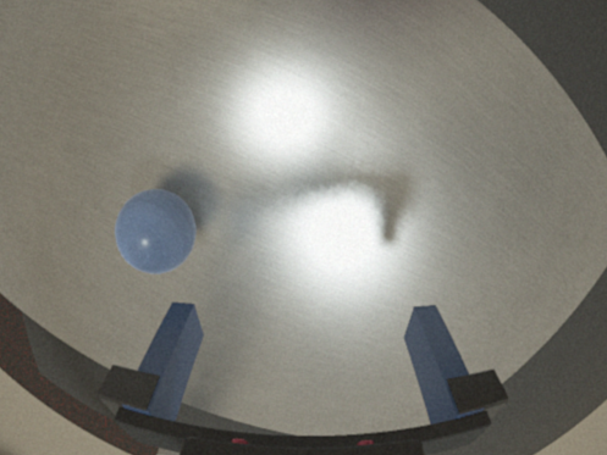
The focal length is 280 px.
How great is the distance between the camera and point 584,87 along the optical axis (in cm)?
10.4

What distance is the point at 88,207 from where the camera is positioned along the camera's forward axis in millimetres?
148

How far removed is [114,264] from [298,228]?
0.434ft

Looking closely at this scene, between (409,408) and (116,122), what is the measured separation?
0.349 meters

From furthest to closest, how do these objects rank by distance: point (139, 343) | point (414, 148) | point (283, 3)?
point (139, 343)
point (414, 148)
point (283, 3)

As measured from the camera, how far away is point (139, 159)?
0.135 meters

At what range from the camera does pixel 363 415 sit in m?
0.246

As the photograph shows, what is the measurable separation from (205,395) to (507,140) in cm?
32.0

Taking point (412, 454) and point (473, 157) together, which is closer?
point (412, 454)

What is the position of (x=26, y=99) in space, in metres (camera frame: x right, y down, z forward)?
(-0.190, -0.087, 0.112)

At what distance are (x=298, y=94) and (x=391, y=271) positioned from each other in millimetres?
112

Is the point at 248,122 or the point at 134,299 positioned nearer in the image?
the point at 248,122

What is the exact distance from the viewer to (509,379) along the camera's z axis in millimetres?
235

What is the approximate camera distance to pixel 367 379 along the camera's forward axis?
0.703 feet

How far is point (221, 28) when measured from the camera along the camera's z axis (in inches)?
4.21

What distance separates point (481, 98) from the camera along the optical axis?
0.117 m

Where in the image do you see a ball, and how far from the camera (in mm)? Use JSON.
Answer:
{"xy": [155, 231], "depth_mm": 111}

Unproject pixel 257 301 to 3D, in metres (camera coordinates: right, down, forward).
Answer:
(-0.030, 0.048, 0.175)
